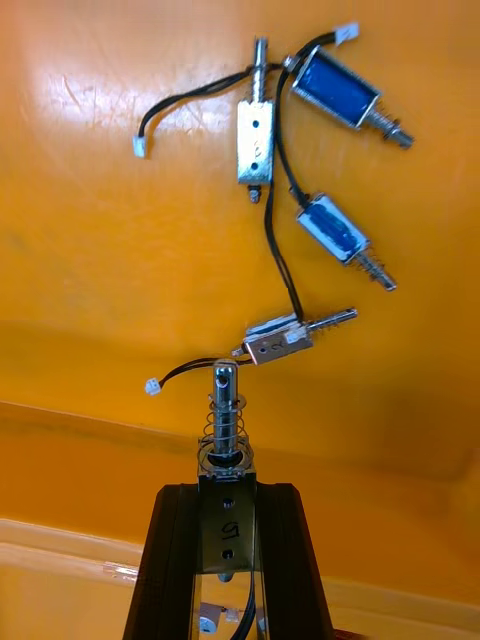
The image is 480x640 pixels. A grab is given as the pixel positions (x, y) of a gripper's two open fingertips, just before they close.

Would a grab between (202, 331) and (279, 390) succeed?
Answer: No

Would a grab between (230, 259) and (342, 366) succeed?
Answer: Yes

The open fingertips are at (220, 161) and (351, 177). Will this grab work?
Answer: Yes

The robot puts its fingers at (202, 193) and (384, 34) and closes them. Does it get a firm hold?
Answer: Yes

